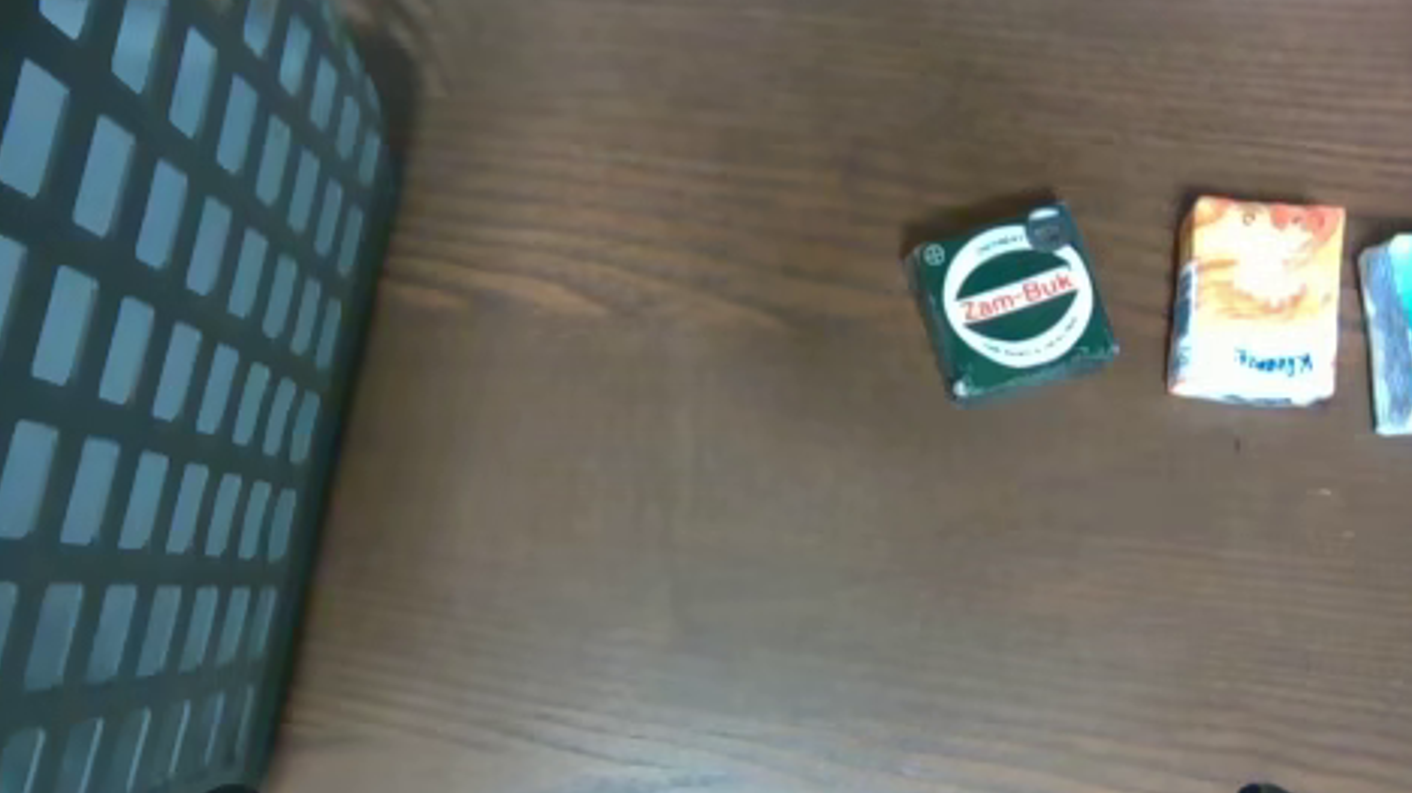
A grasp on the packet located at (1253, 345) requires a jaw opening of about 5.6 centimeters.
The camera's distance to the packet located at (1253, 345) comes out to 36.2 centimeters.
